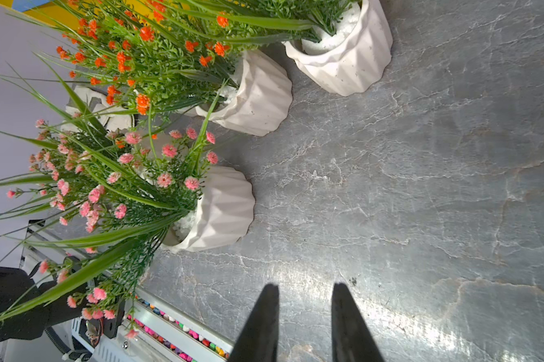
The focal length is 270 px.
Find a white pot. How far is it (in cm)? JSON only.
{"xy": [255, 113], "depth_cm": 28.6}
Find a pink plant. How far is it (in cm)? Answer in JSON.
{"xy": [165, 178], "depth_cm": 20.5}
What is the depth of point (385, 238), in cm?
25.8
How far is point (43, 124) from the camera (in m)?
0.294
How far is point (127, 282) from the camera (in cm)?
23.7
